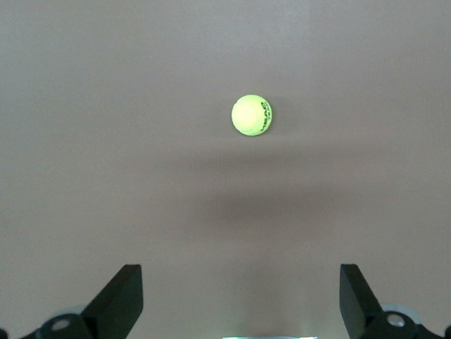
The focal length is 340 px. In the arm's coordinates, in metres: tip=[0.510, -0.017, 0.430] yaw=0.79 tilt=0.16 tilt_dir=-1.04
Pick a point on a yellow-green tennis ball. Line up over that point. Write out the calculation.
Yellow-green tennis ball: at (252, 113)
Where the gripper would land: (267, 124)
Error right in the image: about -0.021 m
Error up in the image: about 0.021 m
Image right, in the arm's axes = (cos(yaw), sin(yaw)) = (cos(0.79), sin(0.79)) = (0.704, 0.710)
Image up, in the arm's axes = (-sin(yaw), cos(yaw)) = (-0.710, 0.704)
Move = error right * image right + error up * image up = -0.021 * (0.704, 0.710) + 0.021 * (-0.710, 0.704) = (-0.030, 0.000) m
New position = tip + move = (0.510, -0.017) + (-0.030, 0.000) = (0.480, -0.017) m
Length of the move = sqrt((-0.030)^2 + 0.000^2) = 0.030 m
Lined up before moving (within 0.02 m)? 0.030 >= 0.02, so no
